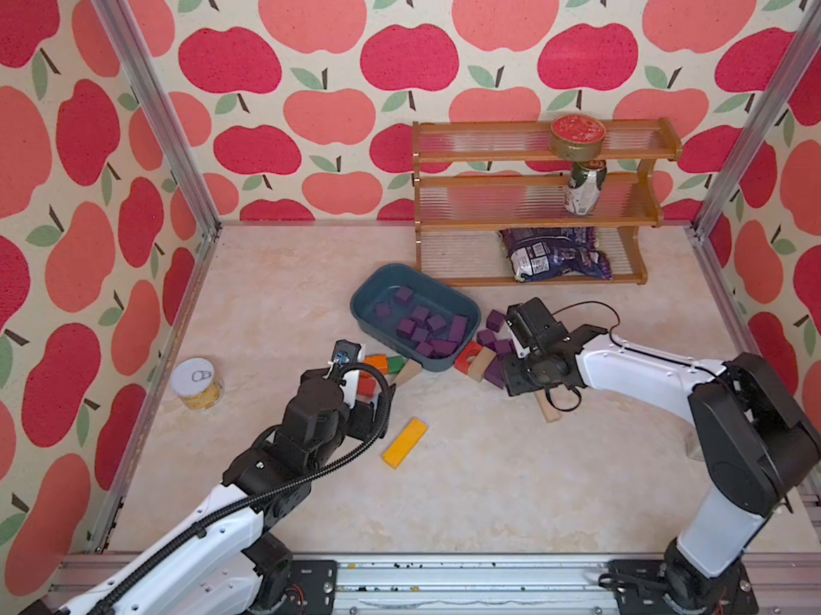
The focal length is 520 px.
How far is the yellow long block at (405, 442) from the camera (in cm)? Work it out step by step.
Edge pixels: (385, 462), (425, 422)
Physical size ≈ 9.5 cm
Size in the image = √((425 − 385)² + (462 − 422)²) = 57 px
Distance = focal length × physical size / size in the image = 520 × 9.5 / 57 = 86.7 cm
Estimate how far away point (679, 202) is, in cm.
122.3
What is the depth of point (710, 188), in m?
1.192
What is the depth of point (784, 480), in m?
0.475
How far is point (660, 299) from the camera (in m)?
1.103
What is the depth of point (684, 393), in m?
0.521
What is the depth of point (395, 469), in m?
0.872
